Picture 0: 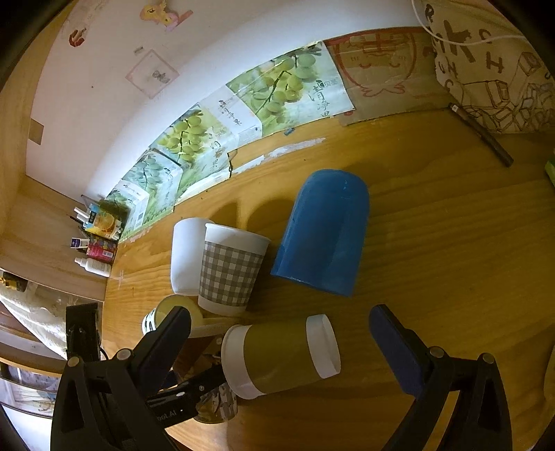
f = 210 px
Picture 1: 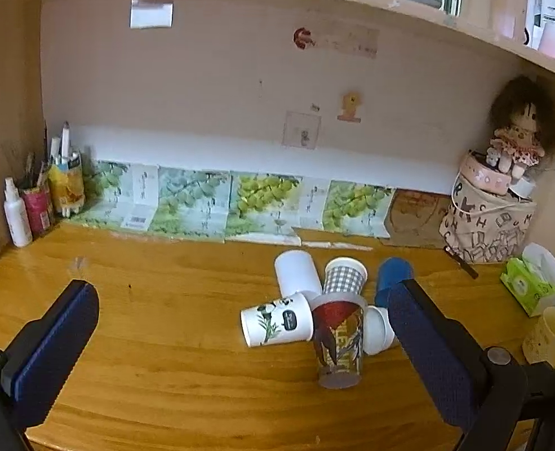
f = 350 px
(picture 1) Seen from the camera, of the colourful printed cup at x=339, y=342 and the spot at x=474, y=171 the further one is the spot at x=474, y=171.
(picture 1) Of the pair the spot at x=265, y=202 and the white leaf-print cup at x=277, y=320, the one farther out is the spot at x=265, y=202.
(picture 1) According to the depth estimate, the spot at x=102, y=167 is 26 inches from the camera.
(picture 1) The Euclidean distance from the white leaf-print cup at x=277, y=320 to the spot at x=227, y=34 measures 19 inches.
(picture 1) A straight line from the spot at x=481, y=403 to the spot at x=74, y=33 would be 29 inches long.
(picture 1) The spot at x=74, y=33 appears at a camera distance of 20 inches.
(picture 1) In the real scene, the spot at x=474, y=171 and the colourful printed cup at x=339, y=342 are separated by 19 inches, point to point.
